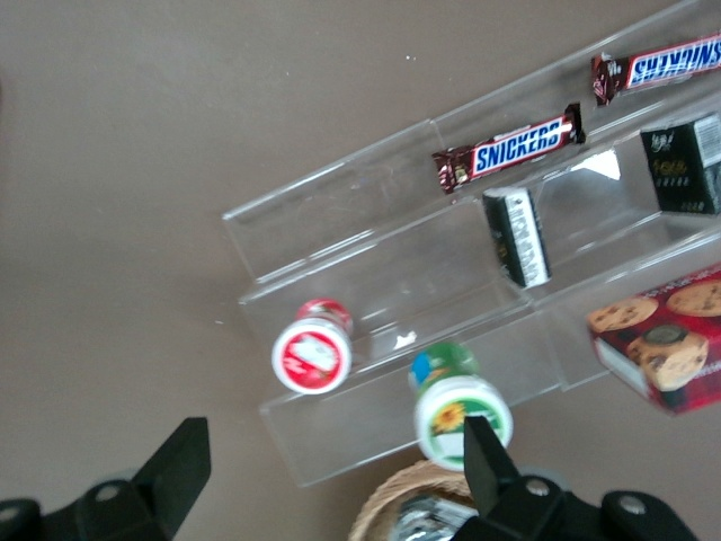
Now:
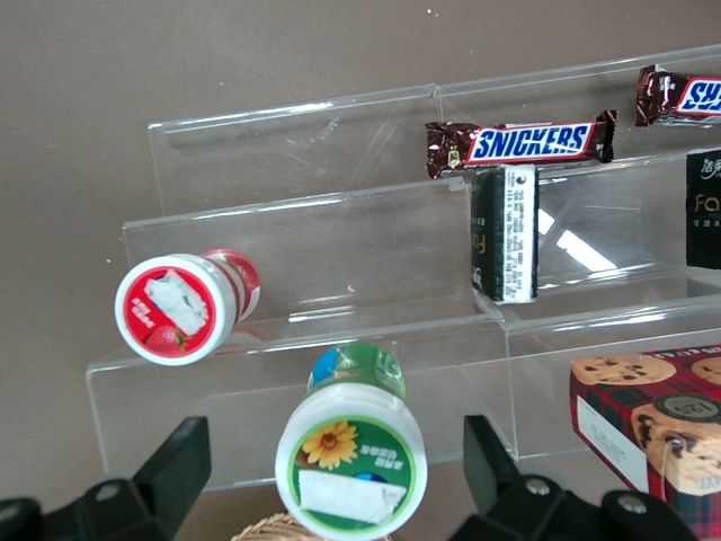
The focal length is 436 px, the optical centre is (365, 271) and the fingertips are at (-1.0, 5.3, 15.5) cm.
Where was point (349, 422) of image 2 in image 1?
[455, 403]
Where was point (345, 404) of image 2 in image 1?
[449, 393]
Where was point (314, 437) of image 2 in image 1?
[438, 416]
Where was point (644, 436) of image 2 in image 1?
[637, 361]
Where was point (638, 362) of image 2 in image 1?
[632, 305]
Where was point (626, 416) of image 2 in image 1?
[625, 350]
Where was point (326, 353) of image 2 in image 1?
[416, 356]
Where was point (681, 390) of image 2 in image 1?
[659, 322]
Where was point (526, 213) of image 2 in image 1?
[528, 222]
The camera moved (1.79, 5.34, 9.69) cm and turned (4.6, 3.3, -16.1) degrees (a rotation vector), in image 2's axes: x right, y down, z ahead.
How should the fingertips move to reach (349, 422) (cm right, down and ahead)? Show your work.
Match in image 1: (455, 403)
Lens distortion: small
Corrected for the turn = (455, 403) rotated by (-4.6, -3.3, 16.1) degrees = (386, 458)
Parallax in x = 386 - 349 = 37 px
Pixels from centre = 386 - 365 = 21 px
Depth = (focal length * move right - pixels from centre * move ahead) / parallax = (436 * 1.79 - 21 * 9.69) / 37 = (780.44 - 203.49) / 37 = 576.95 / 37 = 15.6 cm
Right of the camera = (x - centre x) * depth / focal length = (349 - 365) * 15.6 / 436 = -0.6 cm
Down from the camera = (y - centre y) * depth / focal length = (422 - 271) * 15.6 / 436 = 5.4 cm
From the fingertips = (right, down, depth) - fingertips = (-0.6, 5.4, 15.6) - (-1.0, 5.3, 15.5) = (0.4, 0.1, 0.1) cm
Between the fingers? yes
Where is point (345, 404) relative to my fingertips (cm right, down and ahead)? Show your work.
Match in image 1: (449, 393)
Lens distortion: small
Corrected for the turn = (449, 393) rotated by (-4.6, -3.3, 16.1) degrees = (383, 446)
Parallax in y = 446 - 404 = 42 px
Pixels from centre = 446 - 271 = 175 px
Depth = (focal length * move down - pixels from centre * move ahead) / parallax = (436 * 5.34 - 175 * 9.69) / 42 = (2328.24 - 1695.75) / 42 = 632.49 / 42 = 15.1 cm
Right of the camera = (x - centre x) * depth / focal length = (345 - 365) * 15.1 / 436 = -0.7 cm
Down from the camera = (y - centre y) * depth / focal length = (404 - 271) * 15.1 / 436 = 4.6 cm
From the fingertips = (right, down, depth) - fingertips = (-0.7, 4.6, 15.1) - (-1.0, 5.3, 15.5) = (0.3, -0.7, -0.4) cm
Between the fingers? yes
